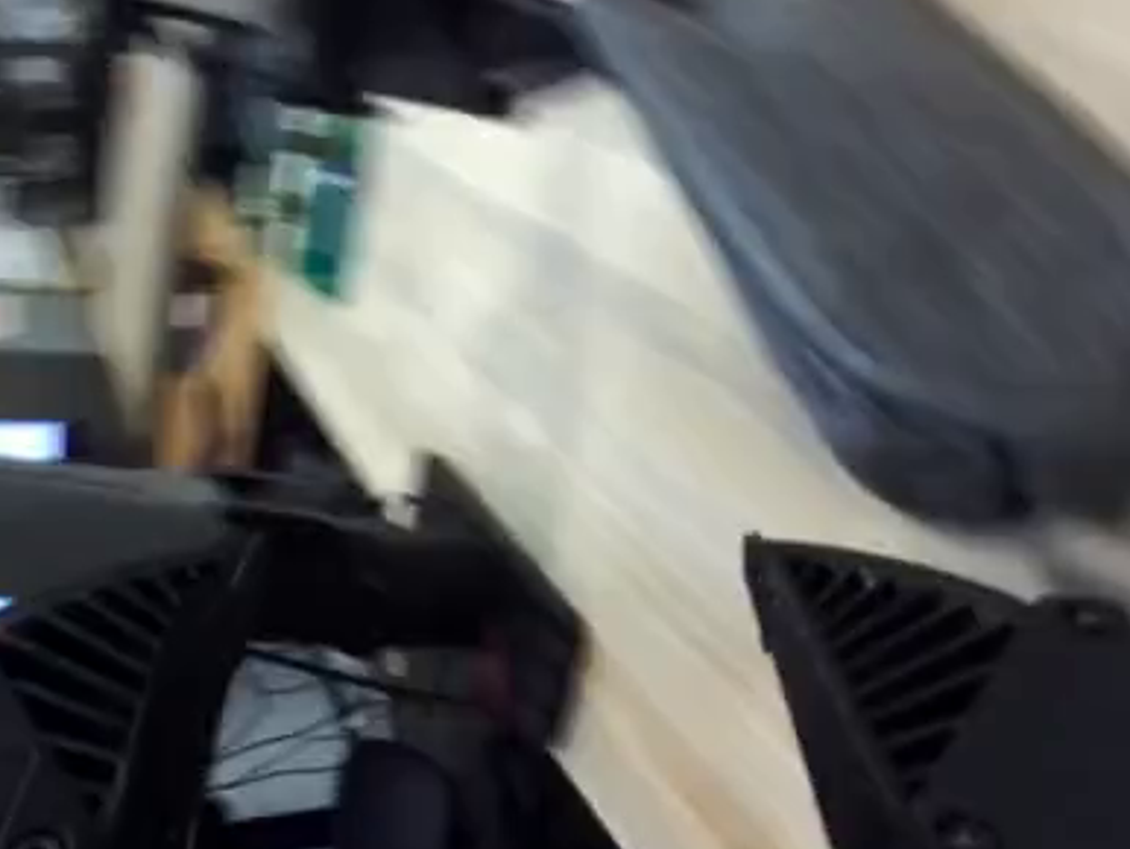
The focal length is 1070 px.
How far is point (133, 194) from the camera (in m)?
2.832
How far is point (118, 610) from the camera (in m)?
0.158
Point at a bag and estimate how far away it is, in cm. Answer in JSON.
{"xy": [920, 273], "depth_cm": 22.9}
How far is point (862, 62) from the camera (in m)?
0.265
